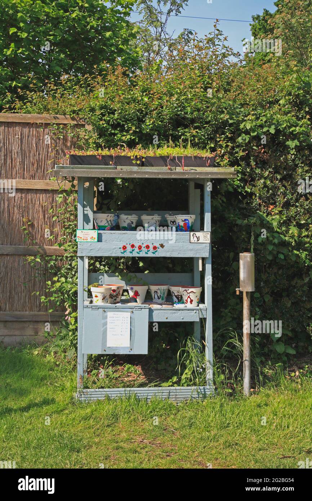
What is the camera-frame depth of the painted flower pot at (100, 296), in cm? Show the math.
Edge pixels: (90, 290), (111, 290)
True span parallel to the image plane ≈ 17.1 cm
Apparent span = 111 − 90 = 21 px
Focal length ≈ 450 px
Distance from the camera = focal length × true span / apparent span = 450 × 17.1 / 21 = 366.4 cm
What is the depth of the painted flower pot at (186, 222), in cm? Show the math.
Edge pixels: (175, 218), (195, 218)
True span parallel to the image plane ≈ 17.1 cm
Apparent span = 195 − 175 = 20 px
Distance from the camera = focal length × true span / apparent span = 450 × 17.1 / 20 = 384.8 cm
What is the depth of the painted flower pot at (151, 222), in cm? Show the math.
Edge pixels: (140, 218), (161, 218)
True span parallel to the image plane ≈ 17.8 cm
Apparent span = 161 − 140 = 21 px
Distance from the camera = focal length × true span / apparent span = 450 × 17.8 / 21 = 381.4 cm
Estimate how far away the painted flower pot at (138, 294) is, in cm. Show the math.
Edge pixels: (127, 288), (148, 288)
True span parallel to the image plane ≈ 17.9 cm
Apparent span = 148 − 127 = 21 px
Distance from the camera = focal length × true span / apparent span = 450 × 17.9 / 21 = 383.6 cm
